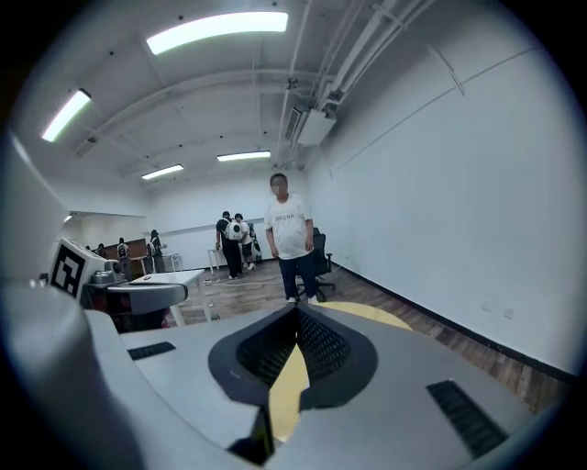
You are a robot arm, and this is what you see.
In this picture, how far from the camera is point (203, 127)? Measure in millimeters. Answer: 2131 millimeters.
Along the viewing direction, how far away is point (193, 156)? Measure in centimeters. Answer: 296.2 centimeters.
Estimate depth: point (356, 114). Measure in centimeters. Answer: 166.7 centimeters.
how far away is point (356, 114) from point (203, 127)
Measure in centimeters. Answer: 296.0 centimeters.
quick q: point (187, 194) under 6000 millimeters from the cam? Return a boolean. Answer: True
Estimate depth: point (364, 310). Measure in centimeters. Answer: 54.9 centimeters.
